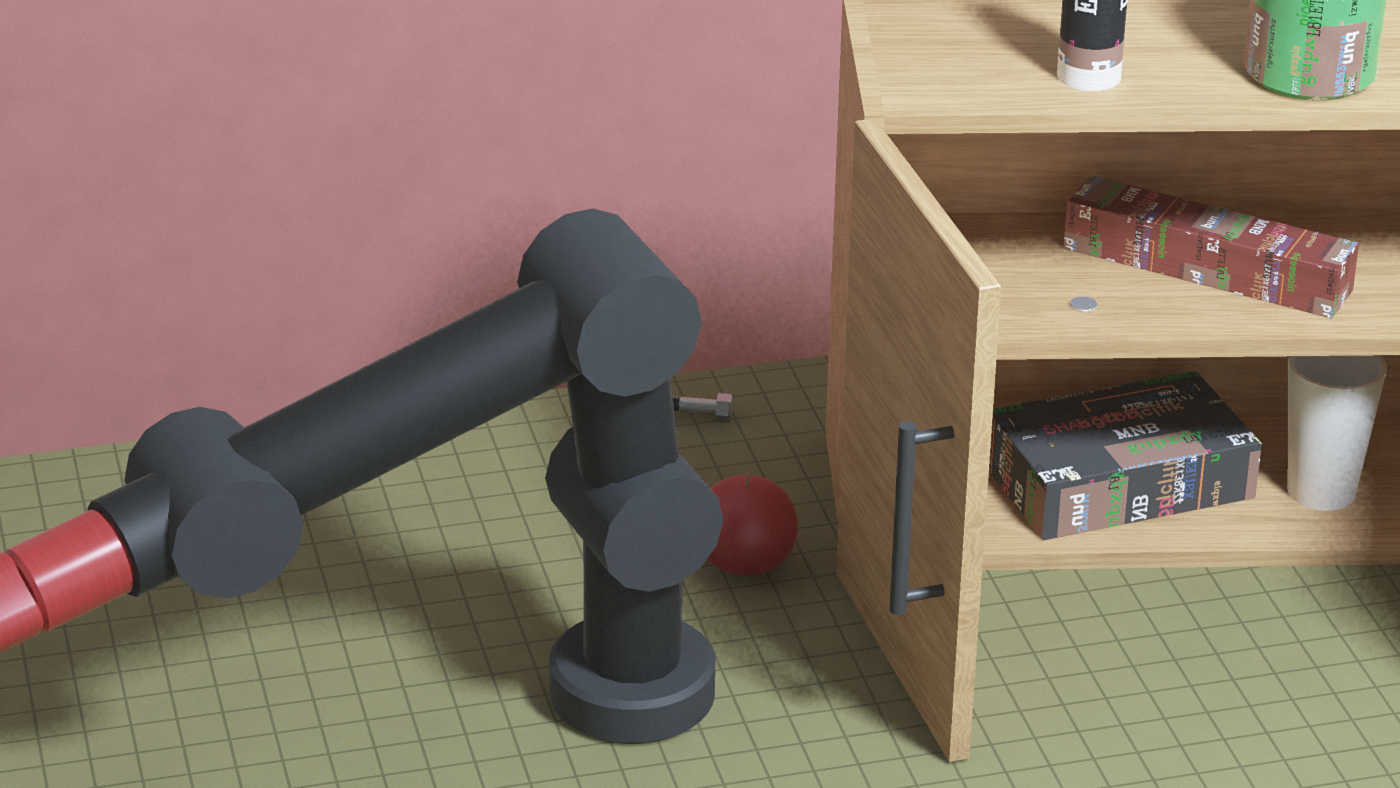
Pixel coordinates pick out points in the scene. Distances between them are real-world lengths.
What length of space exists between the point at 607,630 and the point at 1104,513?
16.19 inches

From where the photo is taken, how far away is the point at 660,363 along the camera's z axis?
7.498 feet

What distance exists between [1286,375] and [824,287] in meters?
0.603

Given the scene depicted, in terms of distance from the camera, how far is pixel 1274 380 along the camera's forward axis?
2748mm

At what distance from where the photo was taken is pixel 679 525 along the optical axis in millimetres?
2357

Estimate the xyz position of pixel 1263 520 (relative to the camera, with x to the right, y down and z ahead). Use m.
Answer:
(0.402, 0.090, 2.641)

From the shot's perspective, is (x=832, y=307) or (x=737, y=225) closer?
(x=832, y=307)

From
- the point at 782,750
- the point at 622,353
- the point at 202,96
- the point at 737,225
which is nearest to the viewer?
the point at 622,353

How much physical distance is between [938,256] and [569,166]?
0.876 metres

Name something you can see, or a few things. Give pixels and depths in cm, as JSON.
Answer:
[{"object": "cup", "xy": [1330, 425], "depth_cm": 260.7}]

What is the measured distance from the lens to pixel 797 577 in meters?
2.595

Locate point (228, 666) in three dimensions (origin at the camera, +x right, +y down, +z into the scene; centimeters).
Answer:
(-31.8, 18.4, 249.7)

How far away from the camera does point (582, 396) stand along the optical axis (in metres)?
2.315

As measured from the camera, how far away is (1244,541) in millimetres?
2618

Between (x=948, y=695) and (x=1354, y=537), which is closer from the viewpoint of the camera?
(x=948, y=695)

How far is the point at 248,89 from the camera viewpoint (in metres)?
3.004

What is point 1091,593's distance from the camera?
101.74 inches

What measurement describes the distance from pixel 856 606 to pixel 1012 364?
26.9cm
